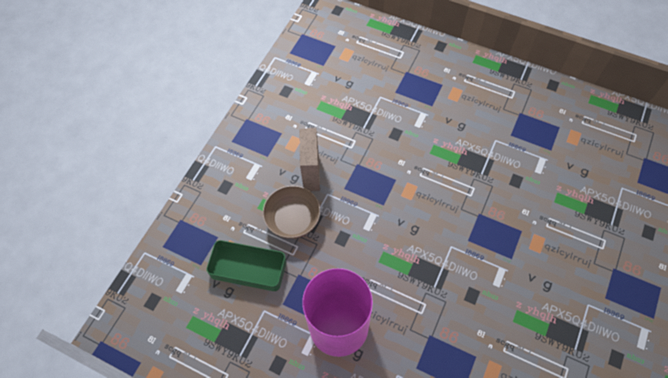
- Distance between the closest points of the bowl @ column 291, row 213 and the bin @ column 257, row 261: 3 cm
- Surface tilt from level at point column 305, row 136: 0 deg
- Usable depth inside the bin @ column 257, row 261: 4 cm
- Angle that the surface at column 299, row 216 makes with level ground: 0 deg
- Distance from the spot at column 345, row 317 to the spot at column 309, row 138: 39 cm
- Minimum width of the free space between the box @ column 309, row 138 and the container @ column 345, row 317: 26 cm
